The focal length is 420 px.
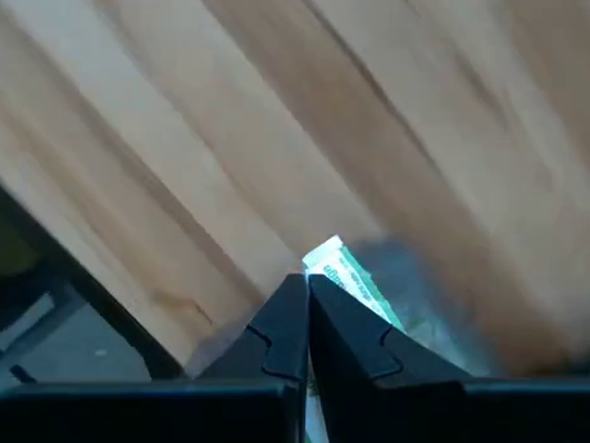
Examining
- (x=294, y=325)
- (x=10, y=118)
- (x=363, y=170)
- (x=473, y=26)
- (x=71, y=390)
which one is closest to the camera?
(x=71, y=390)

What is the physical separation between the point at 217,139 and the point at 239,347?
0.192m

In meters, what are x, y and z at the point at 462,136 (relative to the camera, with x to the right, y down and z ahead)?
(0.087, -0.044, 0.219)

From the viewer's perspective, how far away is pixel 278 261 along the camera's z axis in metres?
0.270

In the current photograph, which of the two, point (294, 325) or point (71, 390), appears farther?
point (294, 325)

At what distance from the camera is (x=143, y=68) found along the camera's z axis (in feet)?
0.761

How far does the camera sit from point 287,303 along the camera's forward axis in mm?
85

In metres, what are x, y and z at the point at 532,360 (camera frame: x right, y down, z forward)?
(0.149, 0.087, 0.266)

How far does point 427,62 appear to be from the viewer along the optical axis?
0.679ft

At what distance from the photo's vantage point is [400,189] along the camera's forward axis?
0.774 ft

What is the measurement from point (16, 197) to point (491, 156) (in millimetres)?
310

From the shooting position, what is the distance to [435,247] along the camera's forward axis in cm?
24.7

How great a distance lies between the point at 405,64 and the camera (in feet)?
0.686

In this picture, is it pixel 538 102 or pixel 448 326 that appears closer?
pixel 538 102

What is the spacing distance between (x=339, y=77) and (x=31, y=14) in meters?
0.183

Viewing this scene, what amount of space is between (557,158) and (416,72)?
0.084 m

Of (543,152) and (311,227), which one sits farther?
(311,227)

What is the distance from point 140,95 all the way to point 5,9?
0.093 metres

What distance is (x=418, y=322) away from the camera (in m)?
0.256

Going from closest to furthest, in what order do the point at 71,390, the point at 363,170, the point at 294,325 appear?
the point at 71,390
the point at 294,325
the point at 363,170

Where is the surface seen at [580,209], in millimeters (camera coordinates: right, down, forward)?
(150, -6, 224)

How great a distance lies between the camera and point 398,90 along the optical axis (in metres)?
0.215

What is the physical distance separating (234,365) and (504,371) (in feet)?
0.878
